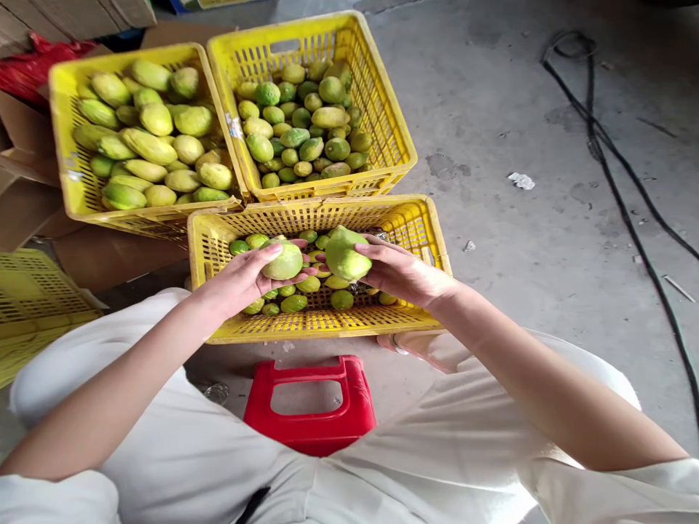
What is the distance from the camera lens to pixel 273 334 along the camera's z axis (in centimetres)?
41.6

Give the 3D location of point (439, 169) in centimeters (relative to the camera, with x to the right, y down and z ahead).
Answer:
(27.1, -38.3, 77.5)

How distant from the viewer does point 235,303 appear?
221mm

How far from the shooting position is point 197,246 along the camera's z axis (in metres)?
0.407

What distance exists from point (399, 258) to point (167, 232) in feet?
2.152

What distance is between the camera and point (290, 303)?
1.949ft

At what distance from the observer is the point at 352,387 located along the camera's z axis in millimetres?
527

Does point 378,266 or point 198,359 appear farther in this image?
point 198,359

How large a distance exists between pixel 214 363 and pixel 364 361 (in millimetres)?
456

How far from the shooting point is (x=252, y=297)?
0.802 feet

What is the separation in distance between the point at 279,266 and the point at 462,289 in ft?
0.597

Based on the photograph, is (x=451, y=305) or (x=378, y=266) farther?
(x=378, y=266)

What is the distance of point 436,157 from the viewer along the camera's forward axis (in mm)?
777

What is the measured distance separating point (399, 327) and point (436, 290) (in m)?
0.242

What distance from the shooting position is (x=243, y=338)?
395mm

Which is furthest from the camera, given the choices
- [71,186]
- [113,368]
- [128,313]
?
[71,186]

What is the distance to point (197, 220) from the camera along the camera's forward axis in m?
0.424

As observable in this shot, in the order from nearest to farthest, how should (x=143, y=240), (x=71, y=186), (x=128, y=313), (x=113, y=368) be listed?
1. (x=113, y=368)
2. (x=128, y=313)
3. (x=71, y=186)
4. (x=143, y=240)

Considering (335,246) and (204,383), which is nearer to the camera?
(335,246)

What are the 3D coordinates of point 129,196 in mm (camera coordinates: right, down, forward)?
(-435, -174, 377)

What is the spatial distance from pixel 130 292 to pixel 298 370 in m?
0.629

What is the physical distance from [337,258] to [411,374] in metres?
0.662

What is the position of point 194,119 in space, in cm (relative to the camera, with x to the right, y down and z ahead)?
(-32.4, -39.9, 42.4)
